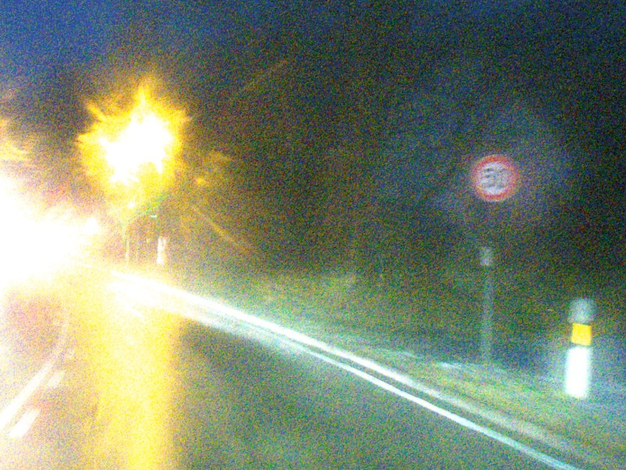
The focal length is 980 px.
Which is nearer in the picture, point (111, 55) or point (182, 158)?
point (111, 55)

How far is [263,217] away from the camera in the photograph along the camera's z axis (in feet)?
99.6

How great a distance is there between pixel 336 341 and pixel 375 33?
9144mm

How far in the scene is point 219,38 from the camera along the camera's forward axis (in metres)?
23.0

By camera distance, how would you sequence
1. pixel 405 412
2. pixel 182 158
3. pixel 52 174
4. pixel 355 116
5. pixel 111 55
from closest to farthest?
pixel 405 412 < pixel 355 116 < pixel 111 55 < pixel 182 158 < pixel 52 174

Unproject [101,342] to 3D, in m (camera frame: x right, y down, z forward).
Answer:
(-3.57, 1.74, 16.31)

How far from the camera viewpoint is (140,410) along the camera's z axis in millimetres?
9546

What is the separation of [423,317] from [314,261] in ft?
17.5

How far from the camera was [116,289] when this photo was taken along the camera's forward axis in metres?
70.2

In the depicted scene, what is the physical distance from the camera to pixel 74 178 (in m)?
69.6

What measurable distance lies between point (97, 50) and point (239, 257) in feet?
23.3

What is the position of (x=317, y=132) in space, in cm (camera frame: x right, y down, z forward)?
(11, -270, 2729)

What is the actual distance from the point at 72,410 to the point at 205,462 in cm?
263

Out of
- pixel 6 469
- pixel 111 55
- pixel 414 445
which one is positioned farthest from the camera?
pixel 111 55

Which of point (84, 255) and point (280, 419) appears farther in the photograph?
point (84, 255)

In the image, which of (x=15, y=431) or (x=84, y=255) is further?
(x=84, y=255)

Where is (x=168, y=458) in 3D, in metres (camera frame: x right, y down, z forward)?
(-1.09, 1.61, 7.30)

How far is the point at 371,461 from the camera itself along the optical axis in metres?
7.22

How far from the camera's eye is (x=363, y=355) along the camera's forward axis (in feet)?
47.1

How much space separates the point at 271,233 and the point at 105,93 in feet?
21.4

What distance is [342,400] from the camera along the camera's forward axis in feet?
34.0

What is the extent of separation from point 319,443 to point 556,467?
6.11ft

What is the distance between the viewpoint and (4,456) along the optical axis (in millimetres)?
7025
